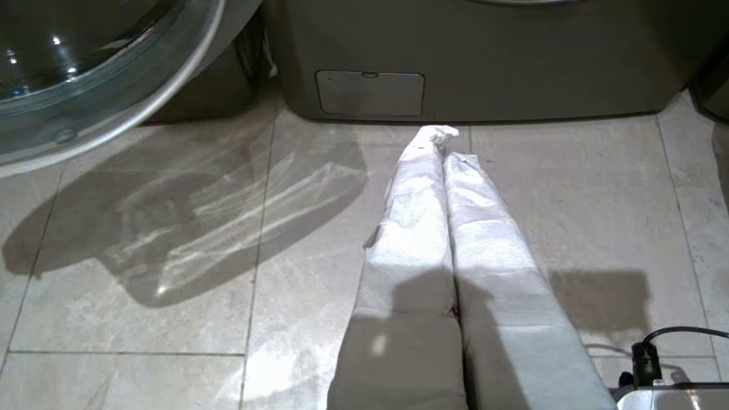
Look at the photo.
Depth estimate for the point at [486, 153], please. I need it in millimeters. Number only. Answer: 871
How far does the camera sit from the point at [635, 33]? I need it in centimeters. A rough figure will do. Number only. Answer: 69
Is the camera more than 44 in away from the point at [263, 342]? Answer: Nope.
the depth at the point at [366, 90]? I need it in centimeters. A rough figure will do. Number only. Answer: 80
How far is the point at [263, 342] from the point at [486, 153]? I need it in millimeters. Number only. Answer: 460
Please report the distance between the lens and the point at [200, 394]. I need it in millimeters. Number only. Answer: 731
